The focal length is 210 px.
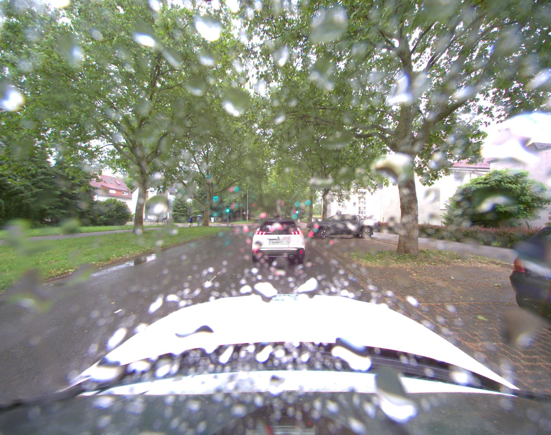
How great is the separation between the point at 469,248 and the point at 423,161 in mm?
4465

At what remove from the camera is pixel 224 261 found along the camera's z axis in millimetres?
7046

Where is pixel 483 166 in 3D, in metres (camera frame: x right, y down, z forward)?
(21.49, -5.14, 21.65)

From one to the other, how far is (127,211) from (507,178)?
40.7 m

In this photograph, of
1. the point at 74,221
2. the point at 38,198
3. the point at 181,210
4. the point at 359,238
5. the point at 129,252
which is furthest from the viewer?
the point at 181,210

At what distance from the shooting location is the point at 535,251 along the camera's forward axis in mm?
2978

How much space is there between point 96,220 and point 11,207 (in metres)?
8.18

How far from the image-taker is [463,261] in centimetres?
654

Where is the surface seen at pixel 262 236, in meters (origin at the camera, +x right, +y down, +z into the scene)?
(-0.52, 0.62, 6.46)

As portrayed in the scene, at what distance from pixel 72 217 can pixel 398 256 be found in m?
33.7

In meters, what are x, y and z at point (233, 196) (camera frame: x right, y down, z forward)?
(-12.49, -5.26, 55.81)

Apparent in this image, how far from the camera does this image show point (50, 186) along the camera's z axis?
72.1ft

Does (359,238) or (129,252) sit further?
(359,238)

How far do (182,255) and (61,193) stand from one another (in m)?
25.9

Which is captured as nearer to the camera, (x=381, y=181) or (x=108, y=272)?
(x=108, y=272)

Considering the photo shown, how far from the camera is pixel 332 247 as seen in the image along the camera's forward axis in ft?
34.0

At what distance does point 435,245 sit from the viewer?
10.5m

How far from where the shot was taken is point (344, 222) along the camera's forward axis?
49.9ft

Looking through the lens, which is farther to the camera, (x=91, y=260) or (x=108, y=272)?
(x=108, y=272)

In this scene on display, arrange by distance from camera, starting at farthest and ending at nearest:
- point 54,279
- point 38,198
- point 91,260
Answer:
point 38,198
point 91,260
point 54,279

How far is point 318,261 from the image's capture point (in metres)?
6.44

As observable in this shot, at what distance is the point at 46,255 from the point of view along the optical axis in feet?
22.2

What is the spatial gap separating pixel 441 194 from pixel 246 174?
73.7ft
